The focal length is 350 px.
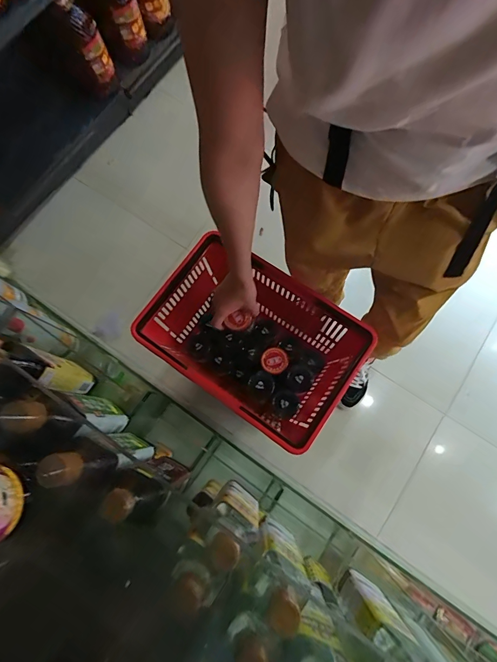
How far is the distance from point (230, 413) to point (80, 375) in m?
0.858

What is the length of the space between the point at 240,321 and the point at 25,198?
1.296 meters

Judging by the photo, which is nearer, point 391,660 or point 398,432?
point 391,660

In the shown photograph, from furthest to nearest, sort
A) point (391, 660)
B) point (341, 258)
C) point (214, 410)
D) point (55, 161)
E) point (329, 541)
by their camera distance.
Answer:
point (55, 161) → point (214, 410) → point (329, 541) → point (341, 258) → point (391, 660)

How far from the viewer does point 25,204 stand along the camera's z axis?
59.83 inches

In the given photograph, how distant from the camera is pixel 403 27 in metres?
0.211

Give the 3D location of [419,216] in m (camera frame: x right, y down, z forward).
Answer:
(0.279, -0.187, 0.575)

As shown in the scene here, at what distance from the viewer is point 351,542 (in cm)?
102.5

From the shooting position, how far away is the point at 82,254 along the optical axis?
1885 mm

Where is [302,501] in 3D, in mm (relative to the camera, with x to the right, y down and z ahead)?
(172, 539, 1115)

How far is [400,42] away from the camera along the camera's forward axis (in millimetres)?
220

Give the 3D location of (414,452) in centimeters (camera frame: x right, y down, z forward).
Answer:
(63.8, 46.7, 135.8)

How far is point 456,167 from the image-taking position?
17.95 inches

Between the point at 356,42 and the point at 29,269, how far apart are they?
182.2 cm

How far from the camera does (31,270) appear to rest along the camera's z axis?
1.677 meters

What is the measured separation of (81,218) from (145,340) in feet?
4.329

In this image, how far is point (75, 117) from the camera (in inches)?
59.52

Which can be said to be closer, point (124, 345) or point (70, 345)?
point (70, 345)

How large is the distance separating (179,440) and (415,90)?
1.091 m

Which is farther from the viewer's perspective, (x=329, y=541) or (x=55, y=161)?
(x=55, y=161)

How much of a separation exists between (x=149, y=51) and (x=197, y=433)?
5.743 feet

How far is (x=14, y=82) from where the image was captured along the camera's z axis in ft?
4.023

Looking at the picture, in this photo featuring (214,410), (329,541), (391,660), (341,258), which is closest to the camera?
(391,660)
